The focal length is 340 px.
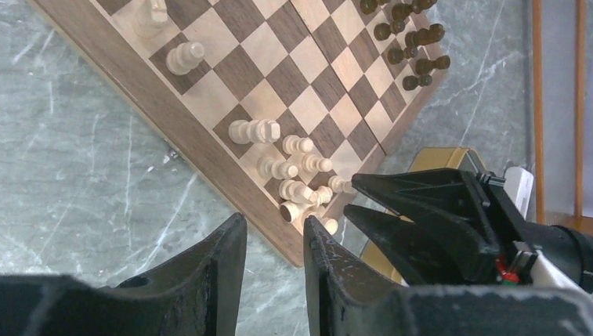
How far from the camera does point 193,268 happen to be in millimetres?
83

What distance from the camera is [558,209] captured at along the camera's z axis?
64.2cm

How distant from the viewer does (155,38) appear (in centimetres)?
21.8

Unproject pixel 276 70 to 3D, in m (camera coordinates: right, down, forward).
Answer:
(-0.016, -0.076, 0.269)

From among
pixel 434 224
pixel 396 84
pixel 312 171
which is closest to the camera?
pixel 434 224

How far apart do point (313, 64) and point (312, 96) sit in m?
0.027

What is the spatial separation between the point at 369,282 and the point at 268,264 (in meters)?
0.245

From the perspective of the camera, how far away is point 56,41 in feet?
0.684

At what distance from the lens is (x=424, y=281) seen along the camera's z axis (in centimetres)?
21.9

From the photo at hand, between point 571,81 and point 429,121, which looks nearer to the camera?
point 429,121

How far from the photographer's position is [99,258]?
0.230 m

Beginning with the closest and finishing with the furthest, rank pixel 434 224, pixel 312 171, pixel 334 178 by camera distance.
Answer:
pixel 434 224
pixel 312 171
pixel 334 178

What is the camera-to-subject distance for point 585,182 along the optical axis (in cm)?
68.1

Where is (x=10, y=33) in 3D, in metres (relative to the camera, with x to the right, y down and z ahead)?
(-0.169, -0.080, 0.196)

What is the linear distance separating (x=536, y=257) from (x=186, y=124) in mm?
220

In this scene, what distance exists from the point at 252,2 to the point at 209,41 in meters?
0.047

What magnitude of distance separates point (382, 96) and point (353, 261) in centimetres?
27.4

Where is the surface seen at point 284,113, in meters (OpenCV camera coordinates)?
(-0.010, -0.044, 0.277)

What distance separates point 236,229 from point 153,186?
155mm

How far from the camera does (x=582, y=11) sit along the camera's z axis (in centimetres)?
61.1

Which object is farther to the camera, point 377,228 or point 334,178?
point 334,178

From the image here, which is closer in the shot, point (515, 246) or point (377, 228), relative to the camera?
point (515, 246)

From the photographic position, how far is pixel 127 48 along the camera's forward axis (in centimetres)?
20.9
